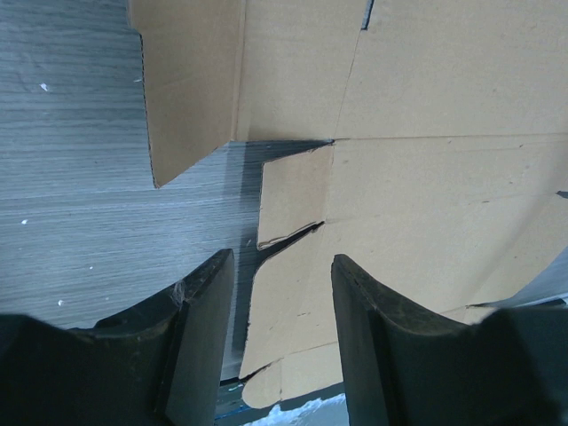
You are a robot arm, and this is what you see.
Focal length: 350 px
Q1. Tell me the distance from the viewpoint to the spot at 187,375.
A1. 82 millimeters

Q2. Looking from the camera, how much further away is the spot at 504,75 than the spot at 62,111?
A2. 72 millimeters

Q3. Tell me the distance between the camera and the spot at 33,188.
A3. 166 millimeters

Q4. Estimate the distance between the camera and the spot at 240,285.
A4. 263 millimeters

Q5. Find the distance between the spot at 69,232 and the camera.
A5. 187 millimeters

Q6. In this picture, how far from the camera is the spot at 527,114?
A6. 252 millimeters

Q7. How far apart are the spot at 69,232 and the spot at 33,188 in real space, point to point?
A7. 31 millimeters

